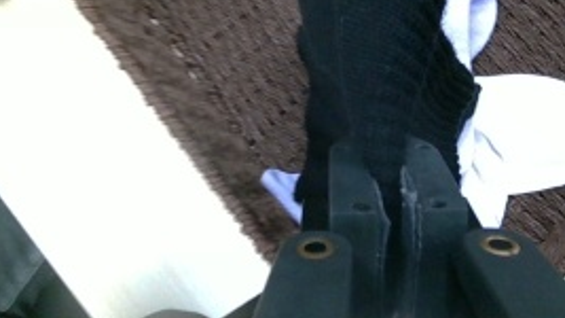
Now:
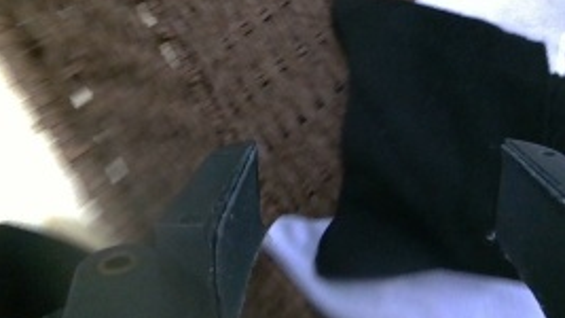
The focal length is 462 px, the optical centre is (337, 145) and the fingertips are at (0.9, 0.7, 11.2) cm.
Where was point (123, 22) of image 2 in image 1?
[169, 55]
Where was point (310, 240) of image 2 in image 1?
[289, 183]
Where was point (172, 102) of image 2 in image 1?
[201, 101]
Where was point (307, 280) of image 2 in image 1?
[288, 202]
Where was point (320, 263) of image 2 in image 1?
[295, 195]
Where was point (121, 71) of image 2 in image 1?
[175, 81]
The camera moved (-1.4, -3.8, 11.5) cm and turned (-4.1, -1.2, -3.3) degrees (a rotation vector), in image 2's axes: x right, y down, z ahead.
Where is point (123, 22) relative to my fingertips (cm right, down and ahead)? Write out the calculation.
Match in image 1: (169, 55)
Lens distortion: small
Without the rotation = (169, 55) rotated by (4.1, 1.2, 3.3) degrees = (184, 12)
Parallax in x = 184 - 123 = 61 px
Pixels from centre = 184 - 337 = -153 px
Depth = (focal length * move right - pixels from centre * move ahead) / parallax = (462 * (-1.4) - (-153) * 11.5) / 61 = (-646.8 - (-1759.5)) / 61 = 1112.7 / 61 = 18.2 cm
Right of the camera = (x - centre x) * depth / focal length = (123 - 337) * 18.2 / 462 = -8.4 cm
Down from the camera = (y - centre y) * depth / focal length = (22 - 145) * 18.2 / 462 = -4.8 cm
Offset = (right, down, depth) - fingertips = (-8.4, -4.8, 18.2) - (0.9, 0.7, 11.2) = (-9.3, -5.5, 7.0) cm
Between the fingers? no
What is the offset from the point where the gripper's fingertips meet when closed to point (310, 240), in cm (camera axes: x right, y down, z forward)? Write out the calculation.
Match in image 1: (289, 183)
Lens distortion: small
Without the rotation = (289, 183) rotated by (4.1, 1.2, 3.3) degrees = (298, 147)
Parallax in y = 147 - 240 = -93 px
Pixels from centre = 147 - 145 = 2 px
Depth = (focal length * move down - pixels from centre * move ahead) / parallax = (462 * (-3.8) - 2 * 11.5) / (-93) = (-1755.6 - 23) / (-93) = -1778.6 / (-93) = 19.1 cm
Right of the camera = (x - centre x) * depth / focal length = (310 - 337) * 19.1 / 462 = -1.1 cm
Down from the camera = (y - centre y) * depth / focal length = (240 - 145) * 19.1 / 462 = 3.9 cm
Offset = (right, down, depth) - fingertips = (-1.1, 3.9, 19.1) - (0.9, 0.7, 11.2) = (-2.0, 3.2, 7.9) cm
Between the fingers? no
